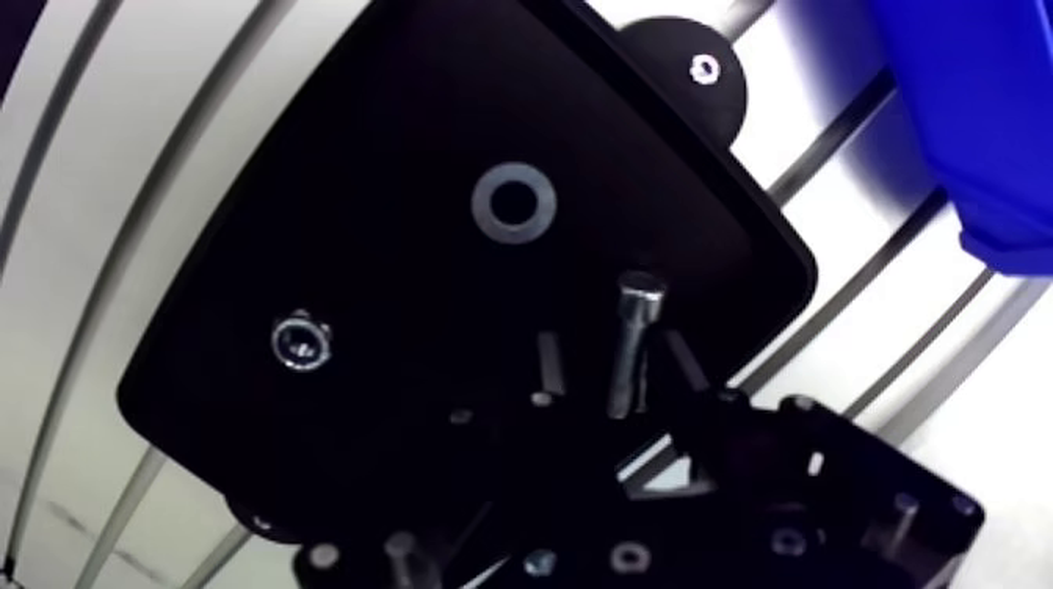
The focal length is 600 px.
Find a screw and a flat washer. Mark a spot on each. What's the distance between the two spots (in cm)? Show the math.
Screw: at (699, 72), depth ≈ 14.7 cm
Flat washer: at (484, 204), depth ≈ 16.5 cm
Offset in the image plane ≈ 6.7 cm
Depth offset = 16.5 − 14.7 = 1.8 cm
Total distance = √(offset in the image plane² + depth offset²) = √(6.7² + 1.8²) = 6.9 cm
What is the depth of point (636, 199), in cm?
16.6
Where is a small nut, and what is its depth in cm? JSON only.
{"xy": [298, 340], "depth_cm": 17.7}
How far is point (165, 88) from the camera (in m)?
0.154
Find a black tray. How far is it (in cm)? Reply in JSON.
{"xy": [362, 204], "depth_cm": 16.4}
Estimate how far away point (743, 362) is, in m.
0.178
